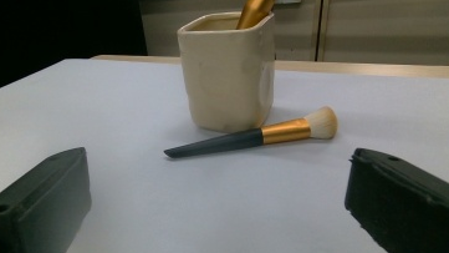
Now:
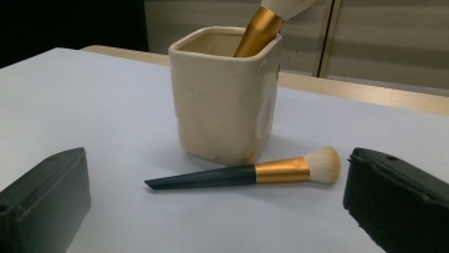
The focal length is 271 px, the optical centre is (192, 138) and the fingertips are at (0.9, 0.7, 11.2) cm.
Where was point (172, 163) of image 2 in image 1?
[186, 137]
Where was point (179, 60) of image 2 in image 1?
[187, 39]
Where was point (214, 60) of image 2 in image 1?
[217, 34]
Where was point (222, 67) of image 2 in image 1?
[224, 40]
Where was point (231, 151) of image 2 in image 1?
[239, 118]
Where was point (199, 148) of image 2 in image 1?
[210, 120]
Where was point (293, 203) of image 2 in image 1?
[298, 156]
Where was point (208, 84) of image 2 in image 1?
[214, 56]
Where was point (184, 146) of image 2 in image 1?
[196, 121]
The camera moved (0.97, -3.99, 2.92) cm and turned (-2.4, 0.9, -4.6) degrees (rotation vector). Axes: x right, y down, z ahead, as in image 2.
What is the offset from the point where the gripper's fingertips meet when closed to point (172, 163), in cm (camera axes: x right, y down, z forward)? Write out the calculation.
Match in image 1: (186, 137)
Lens distortion: small
Corrected for the turn = (186, 137) rotated by (2.4, -0.9, 4.6) degrees = (182, 125)
Parallax in y = 125 - 163 = -38 px
Pixels from centre = 125 - 138 = -13 px
Depth = (focal length * move down - pixels from centre * move ahead) / parallax = (271 * (-3.99) - (-13) * 2.92) / (-38) = (-1081.29 - (-37.96)) / (-38) = -1043.33 / (-38) = 27.5 cm
Right of the camera = (x - centre x) * depth / focal length = (172 - 192) * 27.5 / 271 = -2.0 cm
Down from the camera = (y - centre y) * depth / focal length = (163 - 138) * 27.5 / 271 = 2.5 cm
Offset = (right, down, depth) - fingertips = (-2.0, 2.5, 27.5) - (0.9, 0.7, 11.2) = (-2.9, 1.8, 16.3) cm
Would the fingertips close on that exact spot? no
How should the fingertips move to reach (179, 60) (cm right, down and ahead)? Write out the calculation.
Match in image 1: (187, 39)
Lens distortion: small
Corrected for the turn = (187, 39) rotated by (2.4, -0.9, 4.6) degrees = (191, 26)
Parallax in y = 26 - 60 = -34 px
Pixels from centre = 26 - 138 = -112 px
Depth = (focal length * move down - pixels from centre * move ahead) / parallax = (271 * (-3.99) - (-112) * 2.92) / (-34) = (-1081.29 - (-327.04)) / (-34) = -754.25 / (-34) = 22.2 cm
Right of the camera = (x - centre x) * depth / focal length = (179 - 192) * 22.2 / 271 = -1.1 cm
Down from the camera = (y - centre y) * depth / focal length = (60 - 138) * 22.2 / 271 = -6.4 cm
Offset = (right, down, depth) - fingertips = (-1.1, -6.4, 22.2) - (0.9, 0.7, 11.2) = (-2.0, -7.1, 11.0) cm
Would the fingertips close on that exact spot? no
